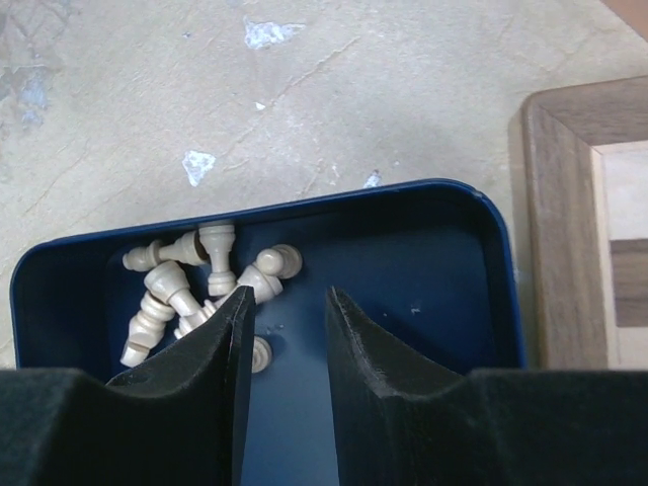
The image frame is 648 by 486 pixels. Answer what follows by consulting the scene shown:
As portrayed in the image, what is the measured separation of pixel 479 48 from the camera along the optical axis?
0.189 metres

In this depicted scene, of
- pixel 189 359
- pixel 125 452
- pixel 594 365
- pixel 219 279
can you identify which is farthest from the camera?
pixel 219 279

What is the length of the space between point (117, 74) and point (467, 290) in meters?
0.201

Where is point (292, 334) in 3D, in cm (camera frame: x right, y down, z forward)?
(-1.5, 4.2, 19.9)

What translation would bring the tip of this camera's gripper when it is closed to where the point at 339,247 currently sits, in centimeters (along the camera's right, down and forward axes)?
(1.9, -1.6, 4.6)

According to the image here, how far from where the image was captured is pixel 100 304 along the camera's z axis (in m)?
0.211

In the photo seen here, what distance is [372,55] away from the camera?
19.8cm

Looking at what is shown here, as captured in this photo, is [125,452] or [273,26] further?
[273,26]

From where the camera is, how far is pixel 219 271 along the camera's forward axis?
19.3 centimetres

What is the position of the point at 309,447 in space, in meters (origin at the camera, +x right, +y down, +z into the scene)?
(-0.007, 0.092, 0.196)

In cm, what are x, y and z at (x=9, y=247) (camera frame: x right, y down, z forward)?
(-17.7, 0.2, 23.3)

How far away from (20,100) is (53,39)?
3.8 cm

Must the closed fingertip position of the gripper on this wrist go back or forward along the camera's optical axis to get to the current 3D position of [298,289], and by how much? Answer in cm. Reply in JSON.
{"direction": "forward", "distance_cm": 5.0}

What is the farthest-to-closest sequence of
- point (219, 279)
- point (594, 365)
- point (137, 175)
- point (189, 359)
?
point (137, 175) > point (219, 279) > point (594, 365) > point (189, 359)

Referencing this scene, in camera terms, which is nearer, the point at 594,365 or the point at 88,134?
the point at 594,365

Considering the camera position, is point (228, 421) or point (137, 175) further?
point (137, 175)

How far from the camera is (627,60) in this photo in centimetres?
17.9

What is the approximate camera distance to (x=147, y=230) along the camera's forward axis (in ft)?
0.505

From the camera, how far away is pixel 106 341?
21.3 cm

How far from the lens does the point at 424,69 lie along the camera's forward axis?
0.193 meters

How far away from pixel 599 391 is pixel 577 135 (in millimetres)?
150

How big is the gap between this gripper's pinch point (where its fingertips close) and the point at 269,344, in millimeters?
61

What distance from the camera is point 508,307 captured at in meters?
0.153

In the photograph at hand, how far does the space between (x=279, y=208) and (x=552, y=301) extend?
3.97 inches

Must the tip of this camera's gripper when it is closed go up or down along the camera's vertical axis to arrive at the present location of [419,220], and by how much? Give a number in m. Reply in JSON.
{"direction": "up", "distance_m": 0.027}

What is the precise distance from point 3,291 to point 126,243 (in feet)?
0.336

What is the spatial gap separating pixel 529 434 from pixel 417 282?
15.9 cm
